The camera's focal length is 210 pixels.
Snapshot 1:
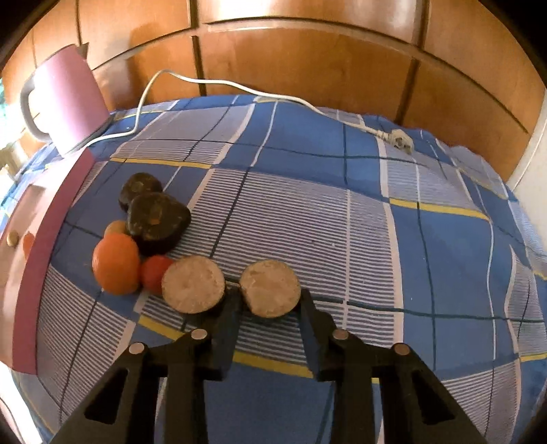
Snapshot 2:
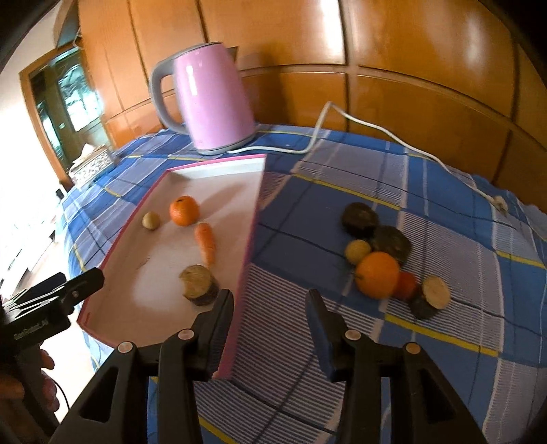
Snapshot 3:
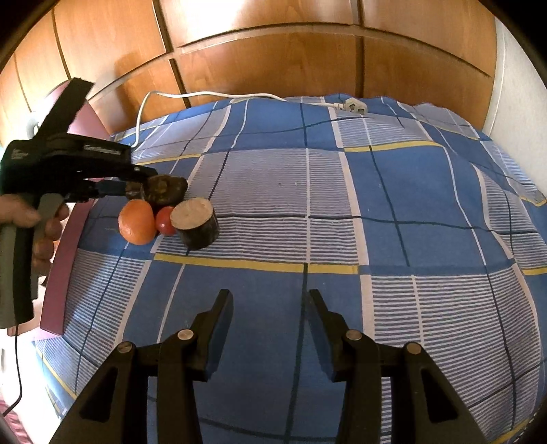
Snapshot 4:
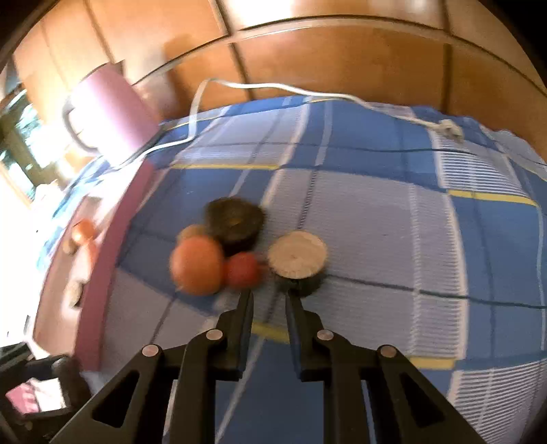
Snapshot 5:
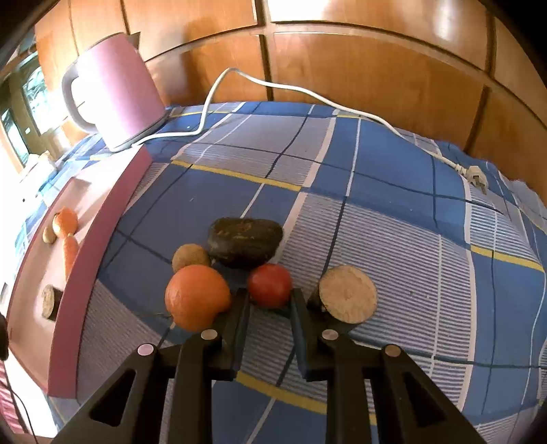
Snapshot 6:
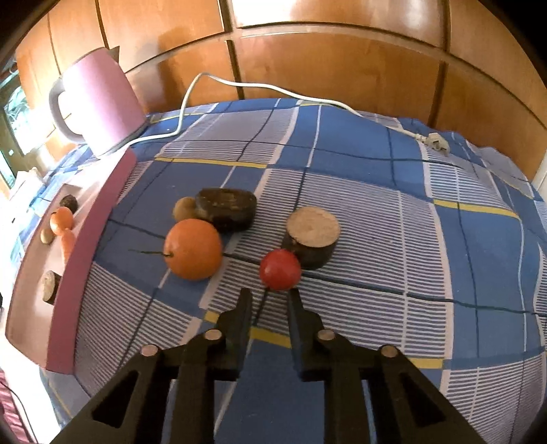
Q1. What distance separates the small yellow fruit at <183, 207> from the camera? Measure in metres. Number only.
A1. 0.156

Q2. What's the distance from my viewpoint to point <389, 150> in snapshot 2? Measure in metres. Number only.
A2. 0.322

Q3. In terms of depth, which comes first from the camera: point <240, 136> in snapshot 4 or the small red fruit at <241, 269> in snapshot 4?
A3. small red fruit at <241, 269> in snapshot 4

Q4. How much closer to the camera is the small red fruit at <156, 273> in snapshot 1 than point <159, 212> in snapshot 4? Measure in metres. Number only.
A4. 0.106

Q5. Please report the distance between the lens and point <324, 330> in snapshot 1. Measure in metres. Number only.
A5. 0.080

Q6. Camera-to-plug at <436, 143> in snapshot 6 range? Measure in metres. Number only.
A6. 0.191

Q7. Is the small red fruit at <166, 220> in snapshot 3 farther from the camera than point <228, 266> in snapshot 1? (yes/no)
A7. Yes.

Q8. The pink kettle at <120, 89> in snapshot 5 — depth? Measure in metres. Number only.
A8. 0.220

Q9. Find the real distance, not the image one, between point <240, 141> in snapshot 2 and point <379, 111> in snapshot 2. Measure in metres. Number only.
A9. 0.300

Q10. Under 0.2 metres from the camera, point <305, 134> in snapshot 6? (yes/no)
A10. No.

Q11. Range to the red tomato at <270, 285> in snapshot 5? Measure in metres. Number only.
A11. 0.108

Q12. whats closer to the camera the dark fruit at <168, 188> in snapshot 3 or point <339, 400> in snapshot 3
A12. point <339, 400> in snapshot 3

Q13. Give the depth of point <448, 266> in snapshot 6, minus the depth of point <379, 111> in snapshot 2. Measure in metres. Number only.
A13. -0.214

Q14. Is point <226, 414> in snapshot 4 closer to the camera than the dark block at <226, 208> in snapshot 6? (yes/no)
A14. Yes.

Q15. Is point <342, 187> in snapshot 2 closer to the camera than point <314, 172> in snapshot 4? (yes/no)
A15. No.

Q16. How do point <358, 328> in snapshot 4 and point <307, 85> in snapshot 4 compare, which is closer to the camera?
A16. point <358, 328> in snapshot 4

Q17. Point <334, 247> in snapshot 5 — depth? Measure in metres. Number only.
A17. 0.146

